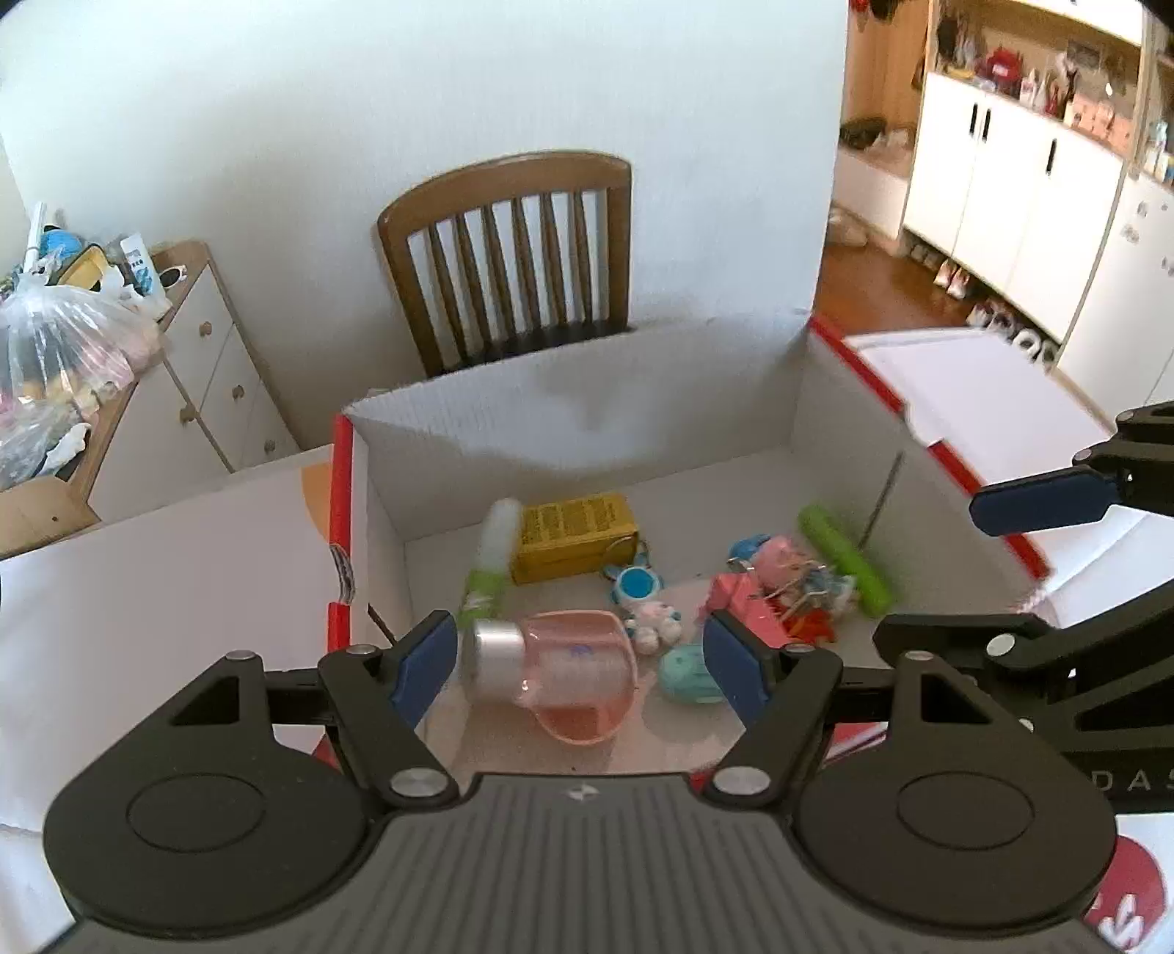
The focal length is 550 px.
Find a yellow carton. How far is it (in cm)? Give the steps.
Location: (569, 538)
Opposite edges: (520, 546), (636, 526)
Span in the image = sqrt((636 - 520)**2 + (546 - 526)**2) = 118 px
Actual span ~ 6.3 cm
Depth = focal length * actual span / span in the image = 550 * 6.3 / 118 = 29.4 cm
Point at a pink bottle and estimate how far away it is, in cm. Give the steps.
Location: (569, 667)
Opposite edges: (465, 677), (635, 677)
Span in the image = 635 - 465 = 170 px
Actual span ~ 7.4 cm
Depth = focal length * actual span / span in the image = 550 * 7.4 / 170 = 23.9 cm
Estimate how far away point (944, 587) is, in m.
0.231
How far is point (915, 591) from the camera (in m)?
0.256
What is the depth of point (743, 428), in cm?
34.6
